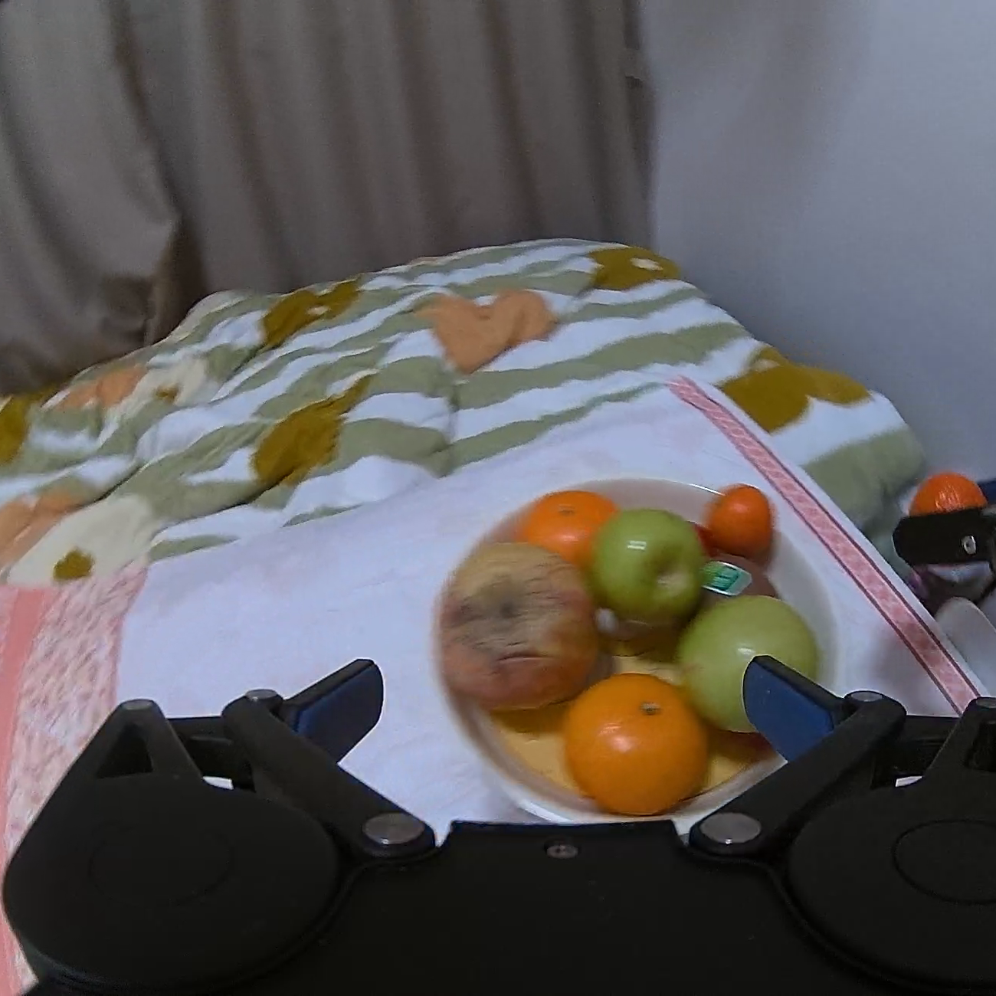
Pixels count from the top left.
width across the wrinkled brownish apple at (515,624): 6.5 cm
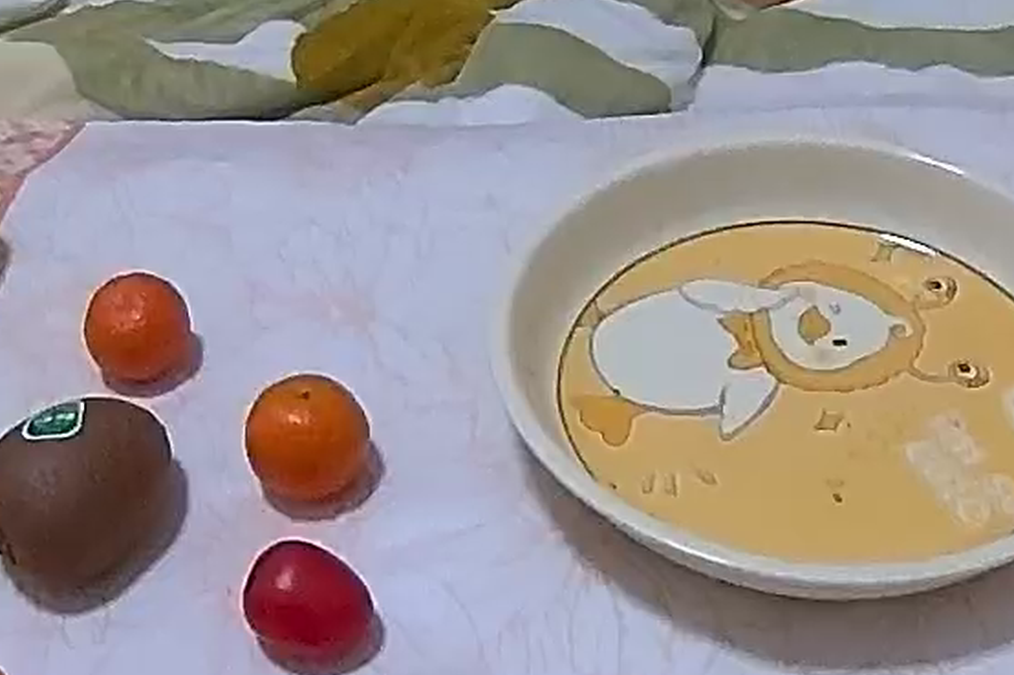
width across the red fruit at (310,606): 3.6 cm
